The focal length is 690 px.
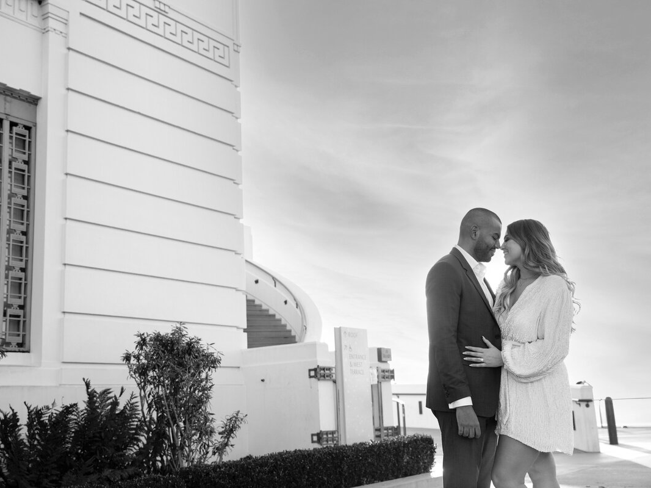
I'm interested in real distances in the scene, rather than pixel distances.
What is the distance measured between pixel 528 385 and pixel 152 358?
5.03 m

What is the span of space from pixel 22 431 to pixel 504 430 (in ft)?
21.3

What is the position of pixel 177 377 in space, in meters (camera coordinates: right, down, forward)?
(-1.66, 1.50, 7.76)

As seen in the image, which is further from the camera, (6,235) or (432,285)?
(6,235)

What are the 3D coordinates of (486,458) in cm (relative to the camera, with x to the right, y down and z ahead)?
(94, 125, 405)

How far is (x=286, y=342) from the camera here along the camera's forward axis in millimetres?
17548

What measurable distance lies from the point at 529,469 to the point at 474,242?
1.32 meters

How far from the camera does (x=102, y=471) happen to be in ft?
21.8

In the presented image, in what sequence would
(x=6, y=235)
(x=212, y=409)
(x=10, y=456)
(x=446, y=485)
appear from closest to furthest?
(x=446, y=485) → (x=10, y=456) → (x=6, y=235) → (x=212, y=409)

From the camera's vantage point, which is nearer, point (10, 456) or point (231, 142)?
point (10, 456)

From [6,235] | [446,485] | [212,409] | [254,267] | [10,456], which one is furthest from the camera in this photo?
[254,267]

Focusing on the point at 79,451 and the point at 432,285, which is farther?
the point at 79,451

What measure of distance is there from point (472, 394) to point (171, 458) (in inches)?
196

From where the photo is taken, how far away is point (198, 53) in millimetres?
11473

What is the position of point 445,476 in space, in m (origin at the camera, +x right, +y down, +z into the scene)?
(0.66, 1.28, 3.82)

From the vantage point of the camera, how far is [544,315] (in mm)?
3791

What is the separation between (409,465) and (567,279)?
6603mm

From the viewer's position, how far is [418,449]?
10017mm

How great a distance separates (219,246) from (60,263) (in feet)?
9.14

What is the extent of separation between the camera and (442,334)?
12.7 ft

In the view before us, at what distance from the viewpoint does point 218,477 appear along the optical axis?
24.5 ft

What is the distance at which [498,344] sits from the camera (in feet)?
13.4

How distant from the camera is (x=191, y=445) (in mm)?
7928
